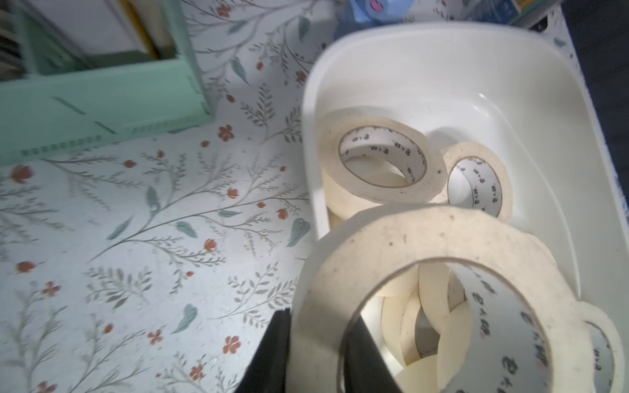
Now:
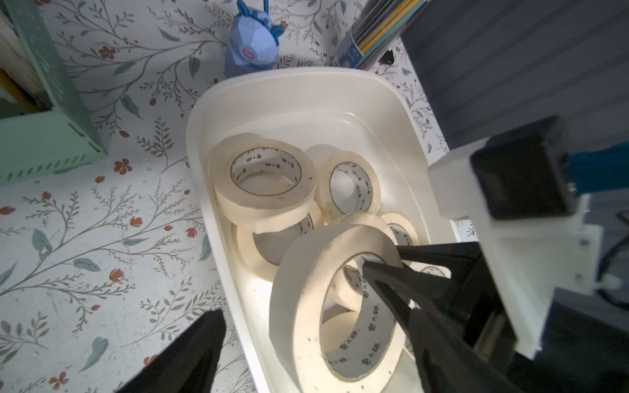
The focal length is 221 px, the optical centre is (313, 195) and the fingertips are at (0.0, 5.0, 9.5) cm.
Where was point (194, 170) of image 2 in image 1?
[307, 140]
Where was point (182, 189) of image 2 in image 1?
[279, 165]
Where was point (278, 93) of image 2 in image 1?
[407, 56]
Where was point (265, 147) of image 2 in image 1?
[377, 127]
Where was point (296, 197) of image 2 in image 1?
[424, 194]
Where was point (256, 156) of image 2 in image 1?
[363, 136]
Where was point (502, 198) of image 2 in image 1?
out of view
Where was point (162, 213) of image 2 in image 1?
[257, 187]
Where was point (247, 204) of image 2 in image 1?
[361, 194]
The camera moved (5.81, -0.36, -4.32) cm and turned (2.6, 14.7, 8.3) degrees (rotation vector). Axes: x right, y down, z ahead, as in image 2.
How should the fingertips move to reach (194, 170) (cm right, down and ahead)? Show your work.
In image 1: (307, 140)
Lens distortion: small
Without the rotation = (307, 140) rotated by (-2.6, -14.7, -8.3) degrees = (242, 154)
Parallax in x = 242 - 194 = 48 px
Pixels from centre = 242 - 313 = -71 px
Depth = (focal length · move right - pixels from centre · move ahead) / parallax = (221 · 5.81 - (-71) · (-4.32)) / 48 = (1284.01 - 306.72) / 48 = 977.29 / 48 = 20.4 cm
Right of the camera = (x - centre x) · depth / focal length = (194 - 313) · 20.4 / 221 = -11.0 cm
Down from the camera = (y - centre y) · depth / focal length = (170 - 195) · 20.4 / 221 = -2.3 cm
Offset = (right, down, depth) - fingertips = (-11.0, -2.3, 20.4) - (0.0, 5.0, 9.5) = (-11.0, -7.3, 10.9) cm
Between the fingers? no
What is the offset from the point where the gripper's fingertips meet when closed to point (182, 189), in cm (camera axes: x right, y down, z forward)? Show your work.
In image 1: (279, 165)
Lens distortion: small
Without the rotation = (279, 165) rotated by (-2.6, -14.7, -8.3) degrees = (214, 183)
Parallax in x = 214 - 182 = 32 px
Pixels from centre = 214 - 313 = -99 px
Depth = (focal length · move right - pixels from centre · move ahead) / parallax = (221 · 5.81 - (-99) · (-4.32)) / 32 = (1284.01 - 427.68) / 32 = 856.33 / 32 = 26.8 cm
Right of the camera = (x - centre x) · depth / focal length = (182 - 313) · 26.8 / 221 = -15.9 cm
Down from the camera = (y - centre y) · depth / focal length = (189 - 195) · 26.8 / 221 = -0.7 cm
Offset = (right, down, depth) - fingertips = (-15.9, -0.7, 26.8) - (0.0, 5.0, 9.5) = (-15.9, -5.7, 17.3) cm
Between the fingers? no
